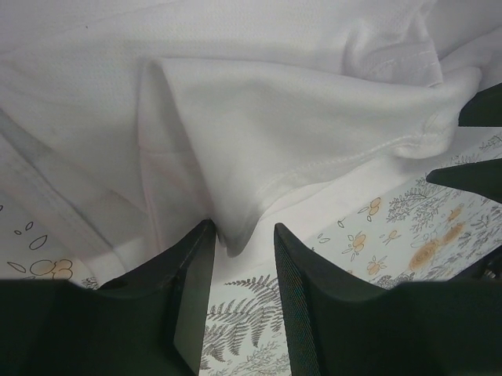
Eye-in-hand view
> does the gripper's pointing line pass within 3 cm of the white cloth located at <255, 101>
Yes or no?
no
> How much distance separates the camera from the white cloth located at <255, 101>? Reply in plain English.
12.6 cm from the camera.
